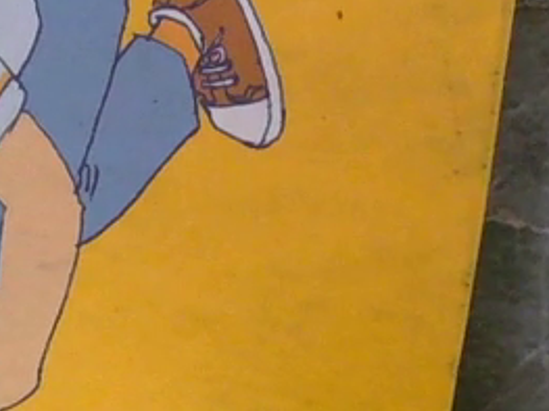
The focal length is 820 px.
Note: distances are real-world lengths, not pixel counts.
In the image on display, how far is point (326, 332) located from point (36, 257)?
36 millimetres

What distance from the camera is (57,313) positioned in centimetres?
9.7

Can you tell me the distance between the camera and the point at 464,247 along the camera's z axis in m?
0.083

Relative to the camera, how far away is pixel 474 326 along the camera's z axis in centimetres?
9.2

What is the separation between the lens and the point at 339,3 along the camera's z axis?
0.287ft

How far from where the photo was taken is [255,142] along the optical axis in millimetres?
90

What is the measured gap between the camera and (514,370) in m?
0.090

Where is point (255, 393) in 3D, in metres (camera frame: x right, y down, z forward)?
(-0.002, 0.020, 0.089)

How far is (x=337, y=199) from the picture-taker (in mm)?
87

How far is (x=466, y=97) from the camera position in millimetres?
84

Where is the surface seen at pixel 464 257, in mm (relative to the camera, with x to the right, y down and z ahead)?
(20, 5, 83)

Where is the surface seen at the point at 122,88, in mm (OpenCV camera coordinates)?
(-17, -13, 95)

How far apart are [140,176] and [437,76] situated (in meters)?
0.035

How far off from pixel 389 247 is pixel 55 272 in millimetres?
40

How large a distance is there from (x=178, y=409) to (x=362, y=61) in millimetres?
43

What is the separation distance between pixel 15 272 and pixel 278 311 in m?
0.033

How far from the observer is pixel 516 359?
0.294ft
